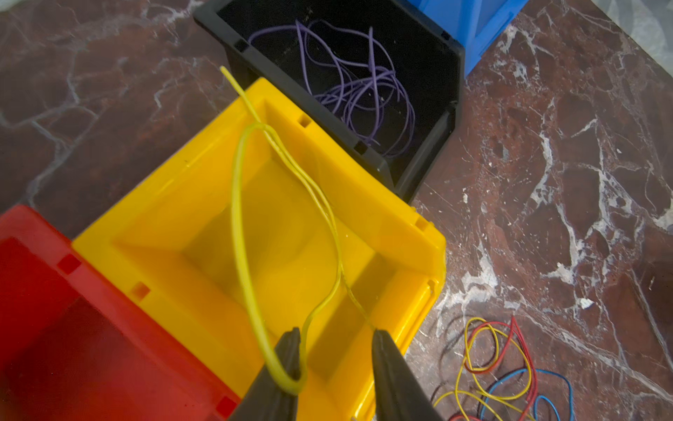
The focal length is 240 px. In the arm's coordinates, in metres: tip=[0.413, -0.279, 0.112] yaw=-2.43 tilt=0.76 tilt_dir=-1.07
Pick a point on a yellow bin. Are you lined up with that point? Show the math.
Yellow bin: pixel (393, 222)
Spot straight below the gripper: (312, 311)
Error right in the image ≈ 0.041 m
Error up in the image ≈ 0.054 m
Image right, in the arm's axes = (cos(yaw), sin(yaw)) = (cos(-2.43), sin(-2.43)) = (-0.757, -0.653)
Image up, in the arm's axes = (-sin(yaw), cos(yaw)) = (0.653, -0.757)
Move = error right × image right + error up × image up = 0.041 × (-0.757, -0.653) + 0.054 × (0.653, -0.757) = (0.004, -0.068) m
New position = tip + move = (0.413, -0.279) + (0.004, -0.068) = (0.417, -0.347) m
Length of the move = √(0.004² + (-0.068)²) = 0.068 m
Lined up (within 0.02 m)? 0.068 ≥ 0.02, so no
